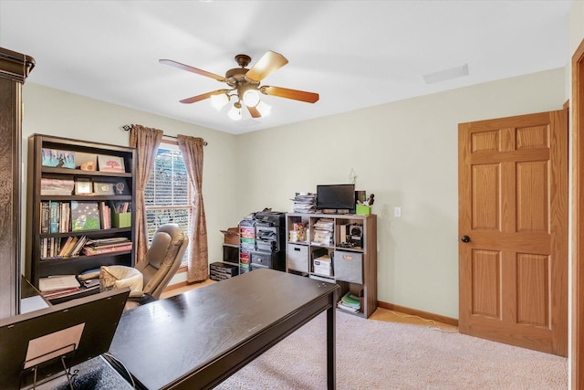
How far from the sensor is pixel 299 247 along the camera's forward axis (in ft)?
11.6

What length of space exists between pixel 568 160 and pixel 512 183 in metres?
0.39

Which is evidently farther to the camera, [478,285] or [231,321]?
[478,285]

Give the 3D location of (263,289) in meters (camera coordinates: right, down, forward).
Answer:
(-0.19, 0.63, 1.76)

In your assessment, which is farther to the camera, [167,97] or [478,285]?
[167,97]

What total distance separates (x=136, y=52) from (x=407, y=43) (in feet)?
6.91

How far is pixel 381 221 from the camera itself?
10.8 ft

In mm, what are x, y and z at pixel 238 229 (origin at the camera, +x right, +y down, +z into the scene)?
(-888, 577, 4441)

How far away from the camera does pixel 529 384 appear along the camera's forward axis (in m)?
1.95

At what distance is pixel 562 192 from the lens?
2.20m

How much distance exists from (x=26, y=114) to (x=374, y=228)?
3870mm

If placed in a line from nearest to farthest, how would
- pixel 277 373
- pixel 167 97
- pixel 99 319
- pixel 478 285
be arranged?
pixel 99 319 < pixel 277 373 < pixel 478 285 < pixel 167 97

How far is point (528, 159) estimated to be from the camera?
2338mm

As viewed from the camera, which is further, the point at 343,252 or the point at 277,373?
the point at 343,252

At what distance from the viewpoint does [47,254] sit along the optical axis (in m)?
2.57

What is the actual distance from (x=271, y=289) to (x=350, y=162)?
2.27 meters

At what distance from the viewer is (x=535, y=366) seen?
212 cm

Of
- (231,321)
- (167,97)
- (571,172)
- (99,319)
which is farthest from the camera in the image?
(167,97)

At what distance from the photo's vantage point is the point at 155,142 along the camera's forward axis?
3.63 meters

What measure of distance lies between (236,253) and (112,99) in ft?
9.13

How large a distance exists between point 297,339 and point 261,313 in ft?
4.64

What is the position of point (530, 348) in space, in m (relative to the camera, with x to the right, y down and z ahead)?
(2.09, 1.34, 2.34)

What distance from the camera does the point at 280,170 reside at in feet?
14.0
